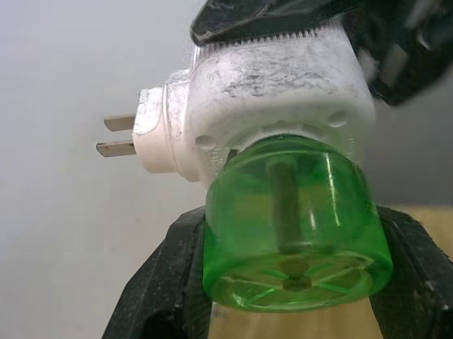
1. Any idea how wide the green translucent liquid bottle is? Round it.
0.04 m
